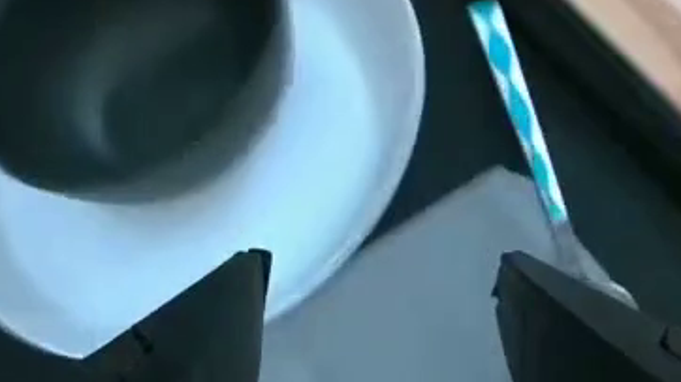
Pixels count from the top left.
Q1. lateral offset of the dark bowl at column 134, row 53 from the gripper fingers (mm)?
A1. 115 mm left

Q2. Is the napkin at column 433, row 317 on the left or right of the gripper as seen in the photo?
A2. Right

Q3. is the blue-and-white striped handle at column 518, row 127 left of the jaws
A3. No

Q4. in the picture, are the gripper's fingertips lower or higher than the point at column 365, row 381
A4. Higher

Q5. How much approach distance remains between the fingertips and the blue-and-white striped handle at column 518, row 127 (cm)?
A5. About 16.7 cm

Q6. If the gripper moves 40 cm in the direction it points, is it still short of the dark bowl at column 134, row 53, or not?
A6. No

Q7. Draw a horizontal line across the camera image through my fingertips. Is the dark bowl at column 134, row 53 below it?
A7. No

